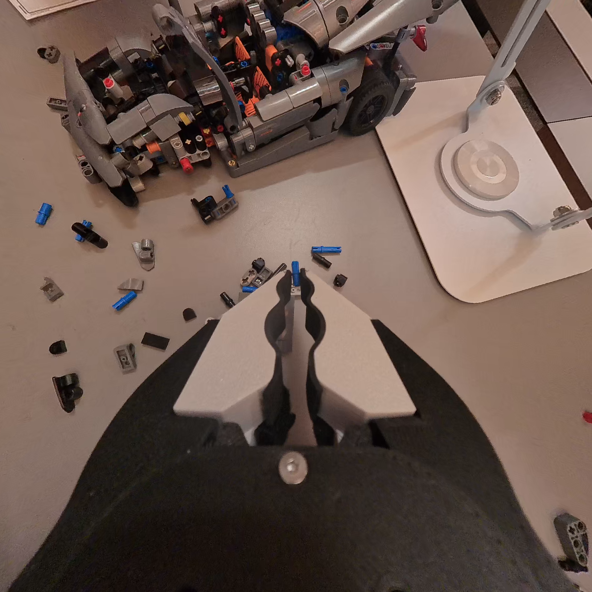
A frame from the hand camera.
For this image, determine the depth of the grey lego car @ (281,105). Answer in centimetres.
17.3 centimetres or so.
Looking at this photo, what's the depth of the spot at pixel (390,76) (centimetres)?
It's about 21.2 centimetres away.
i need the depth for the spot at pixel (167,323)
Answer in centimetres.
I'd say 17.5 centimetres.
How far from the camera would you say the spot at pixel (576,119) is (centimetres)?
Depth: 27.2 centimetres.
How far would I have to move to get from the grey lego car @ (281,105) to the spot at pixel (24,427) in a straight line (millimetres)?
Roughly 264 millimetres.
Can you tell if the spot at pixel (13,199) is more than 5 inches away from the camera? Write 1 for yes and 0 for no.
1
